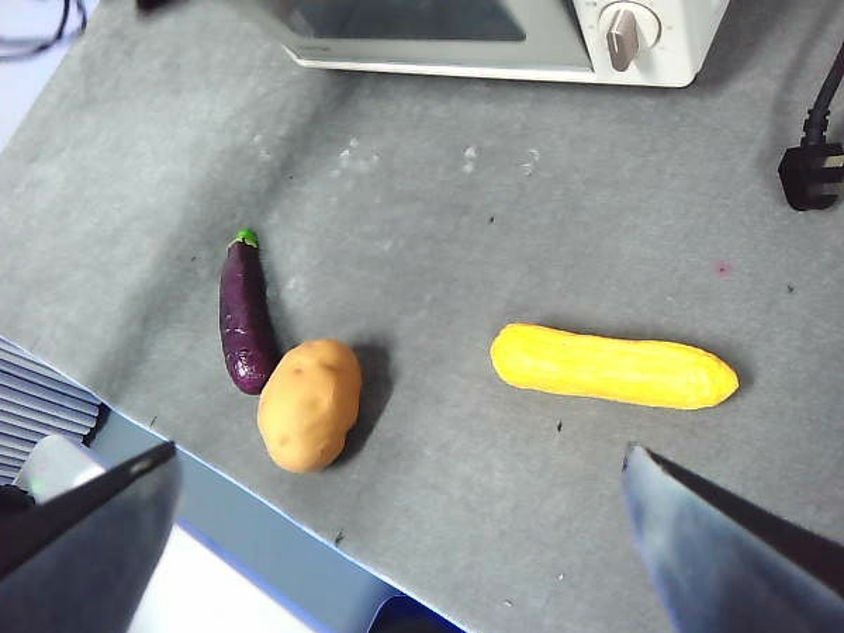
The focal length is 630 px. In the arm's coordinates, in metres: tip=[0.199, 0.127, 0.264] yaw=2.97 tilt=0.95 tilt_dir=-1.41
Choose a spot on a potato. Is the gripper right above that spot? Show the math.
Potato: pixel (311, 403)
Spot straight below the gripper: (597, 600)
Error right in the picture ≈ -0.157 m
Error up in the picture ≈ 0.119 m
Picture right, in the arm's axes = (cos(yaw), sin(yaw)) = (cos(2.97), sin(2.97)) = (-0.985, 0.171)
Picture up, in the arm's axes = (-sin(yaw), cos(yaw)) = (-0.171, -0.985)
Move = error right × picture right + error up × picture up = -0.157 × (-0.985, 0.171) + 0.119 × (-0.171, -0.985) = (0.134, -0.144) m
Target = tip + move = (0.199, 0.127) + (0.134, -0.144) = (0.333, -0.017) m
Distance to move = √(0.134² + (-0.144)²) = 0.197 m
Lined up (within 0.02 m)? 0.197 ≥ 0.02, so no
